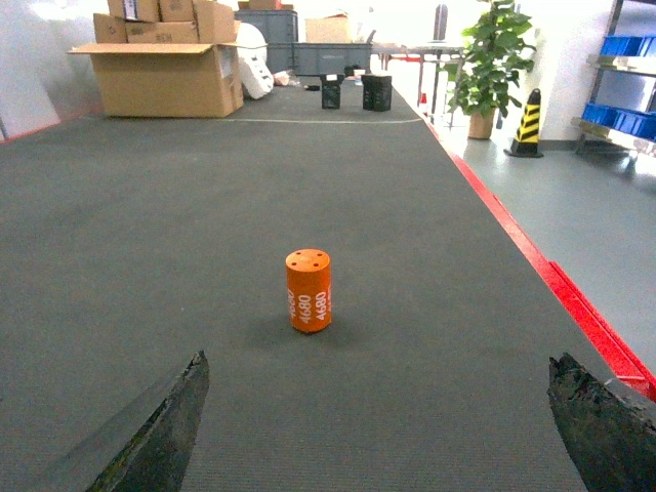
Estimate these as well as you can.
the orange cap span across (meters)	0.043
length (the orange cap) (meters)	0.088
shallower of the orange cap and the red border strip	orange cap
